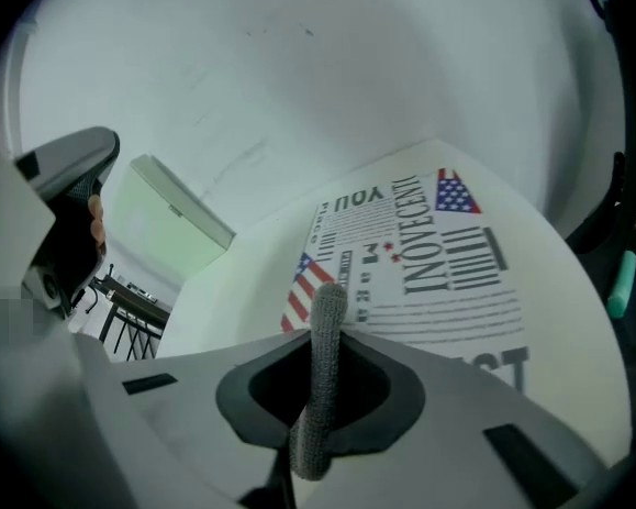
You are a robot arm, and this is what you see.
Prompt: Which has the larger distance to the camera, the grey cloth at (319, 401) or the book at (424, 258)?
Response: That would be the book.

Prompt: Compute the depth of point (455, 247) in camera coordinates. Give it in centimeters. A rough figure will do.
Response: Looks like 10 centimeters.

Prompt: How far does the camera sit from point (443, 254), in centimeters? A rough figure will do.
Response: The camera is 10 centimeters from point (443, 254).

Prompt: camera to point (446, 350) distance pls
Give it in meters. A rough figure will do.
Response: Roughly 0.07 meters from the viewpoint.

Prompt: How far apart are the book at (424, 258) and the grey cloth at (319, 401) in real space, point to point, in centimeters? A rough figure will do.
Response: Estimated: 11 centimeters.

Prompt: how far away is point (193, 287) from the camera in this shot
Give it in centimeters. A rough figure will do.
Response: Roughly 44 centimeters.

